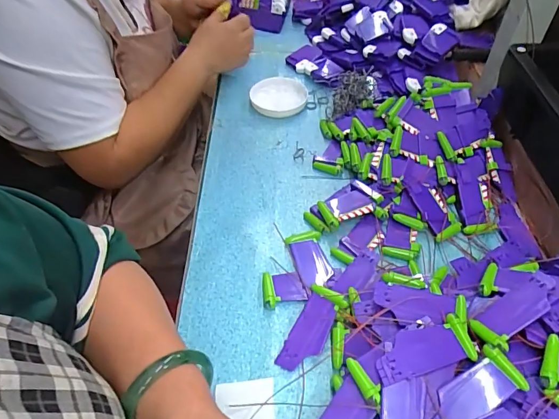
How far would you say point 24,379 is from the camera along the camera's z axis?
0.778ft

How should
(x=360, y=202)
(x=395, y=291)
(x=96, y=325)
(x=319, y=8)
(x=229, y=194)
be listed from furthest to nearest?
(x=319, y=8)
(x=229, y=194)
(x=360, y=202)
(x=395, y=291)
(x=96, y=325)

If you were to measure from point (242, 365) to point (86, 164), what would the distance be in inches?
15.82

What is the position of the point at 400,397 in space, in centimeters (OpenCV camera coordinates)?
(10.2, 15.7, 33.2)

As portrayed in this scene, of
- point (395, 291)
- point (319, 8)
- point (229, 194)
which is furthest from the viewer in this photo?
point (319, 8)

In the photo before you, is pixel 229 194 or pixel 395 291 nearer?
pixel 395 291

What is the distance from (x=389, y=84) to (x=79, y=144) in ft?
1.573

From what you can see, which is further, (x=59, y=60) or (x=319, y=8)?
(x=319, y=8)

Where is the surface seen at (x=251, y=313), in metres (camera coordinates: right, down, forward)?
(-0.029, 0.111, 0.435)

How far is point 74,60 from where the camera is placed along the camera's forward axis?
1.789ft

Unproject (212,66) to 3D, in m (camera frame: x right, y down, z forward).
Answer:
(-0.102, -0.222, 0.638)

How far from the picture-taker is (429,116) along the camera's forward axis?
0.548 m

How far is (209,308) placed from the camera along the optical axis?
0.444m

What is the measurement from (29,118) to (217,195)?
277 millimetres

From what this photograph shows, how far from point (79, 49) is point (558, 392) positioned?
25.09 inches

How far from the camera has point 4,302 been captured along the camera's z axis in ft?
0.827

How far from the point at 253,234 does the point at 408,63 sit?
41.3 cm

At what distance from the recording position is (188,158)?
2.636 feet

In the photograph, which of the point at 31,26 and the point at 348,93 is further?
the point at 348,93

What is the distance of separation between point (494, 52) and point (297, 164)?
1.023ft

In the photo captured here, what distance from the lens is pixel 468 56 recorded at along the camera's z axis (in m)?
0.645

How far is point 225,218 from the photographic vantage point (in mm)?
522

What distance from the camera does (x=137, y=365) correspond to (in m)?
0.328
